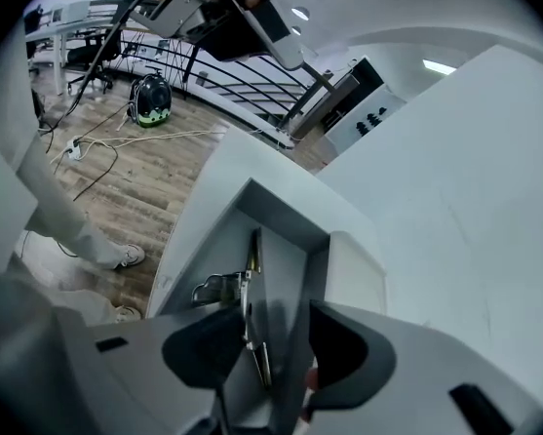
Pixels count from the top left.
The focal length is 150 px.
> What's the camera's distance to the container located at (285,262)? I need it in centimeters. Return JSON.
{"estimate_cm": 18.8}
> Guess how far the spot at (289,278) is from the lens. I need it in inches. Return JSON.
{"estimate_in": 7.1}
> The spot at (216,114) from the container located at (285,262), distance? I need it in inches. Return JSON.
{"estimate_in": 79.9}
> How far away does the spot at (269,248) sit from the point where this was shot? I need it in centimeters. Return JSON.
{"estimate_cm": 18.7}
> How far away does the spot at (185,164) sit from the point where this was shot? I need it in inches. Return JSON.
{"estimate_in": 42.3}
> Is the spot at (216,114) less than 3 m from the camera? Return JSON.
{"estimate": true}
